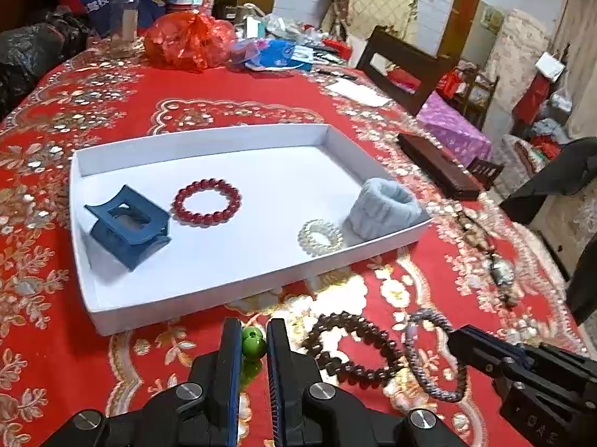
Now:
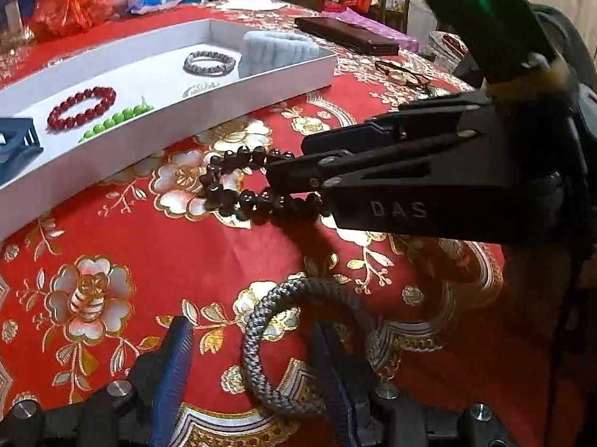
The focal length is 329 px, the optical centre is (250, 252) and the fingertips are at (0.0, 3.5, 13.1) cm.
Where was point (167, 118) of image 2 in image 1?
[293, 272]
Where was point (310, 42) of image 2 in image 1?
[414, 199]
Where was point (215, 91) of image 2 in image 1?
[336, 254]
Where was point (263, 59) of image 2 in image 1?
[376, 217]
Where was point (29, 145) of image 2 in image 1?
[161, 235]
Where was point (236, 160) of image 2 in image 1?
[337, 322]
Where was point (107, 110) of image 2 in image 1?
[232, 217]
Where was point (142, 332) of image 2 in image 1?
out of view
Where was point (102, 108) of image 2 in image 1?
[228, 213]
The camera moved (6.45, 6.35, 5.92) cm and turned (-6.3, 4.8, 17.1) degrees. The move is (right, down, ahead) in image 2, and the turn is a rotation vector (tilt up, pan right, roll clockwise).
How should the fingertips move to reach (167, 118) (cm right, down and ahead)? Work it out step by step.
Match in image 1: (293, 272)
Lens distortion: too large to triangulate
Estimated depth: about 19.2 cm
Right of the camera: about -5.3 cm
Down from the camera: about -8.5 cm
From the fingertips = (right, down, depth) - fingertips = (-5.3, -8.5, 19.2) - (0.0, 3.5, 13.1) = (-5.3, -12.0, 6.1) cm
Would the fingertips close on that exact spot? no
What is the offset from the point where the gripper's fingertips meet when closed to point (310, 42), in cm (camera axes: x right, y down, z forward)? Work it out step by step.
Match in image 1: (414, 199)
Lens distortion: too large to triangulate
Estimated depth: about 24.8 cm
Right of the camera: about 5.4 cm
Down from the camera: about -18.8 cm
From the fingertips = (right, down, depth) - fingertips = (5.4, -18.8, 24.8) - (0.0, 3.5, 13.1) = (5.4, -22.3, 11.7) cm
Would the fingertips close on that exact spot? no
